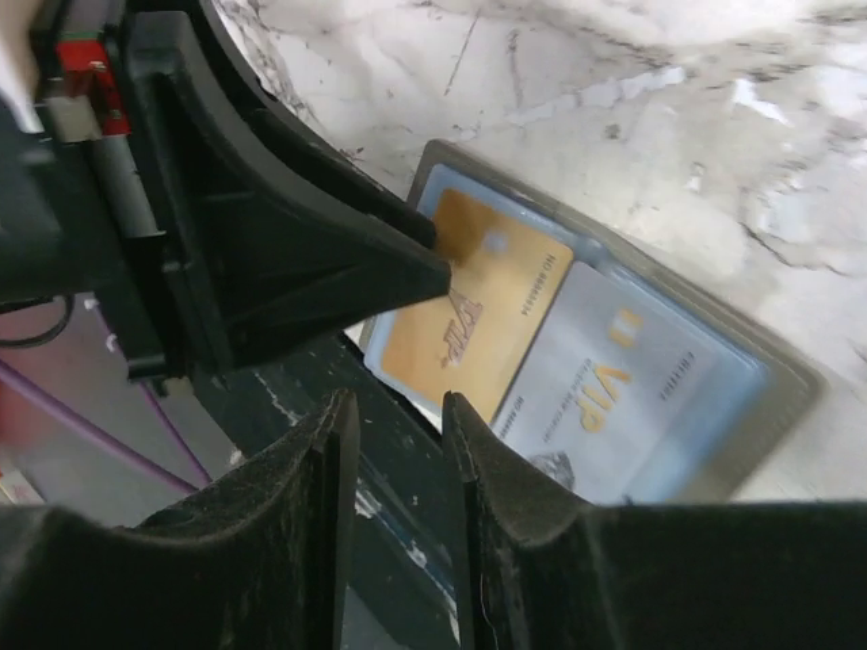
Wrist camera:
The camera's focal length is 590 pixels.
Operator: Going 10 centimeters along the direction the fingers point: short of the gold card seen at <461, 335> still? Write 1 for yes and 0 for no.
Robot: 0
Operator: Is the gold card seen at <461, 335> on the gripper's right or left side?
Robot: Right.
